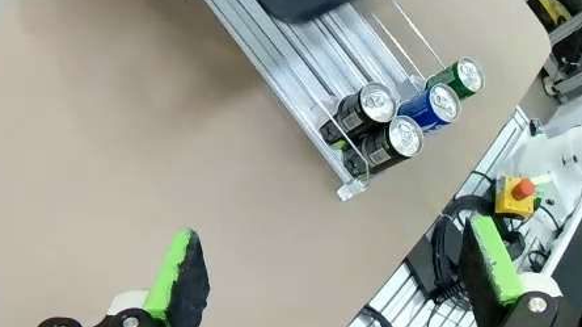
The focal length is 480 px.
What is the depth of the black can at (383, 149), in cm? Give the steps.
Physical span ≈ 4.7 cm
Endpoints: (373, 132), (393, 164)
Span in pixels = sqrt((393 - 373)^2 + (164 - 132)^2) = 38 px
Distance from the camera = focal length * physical span / span in pixels = 480 * 4.7 / 38 = 59.4 cm
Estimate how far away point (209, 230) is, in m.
0.547
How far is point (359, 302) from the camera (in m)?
0.591
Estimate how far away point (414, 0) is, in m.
0.843
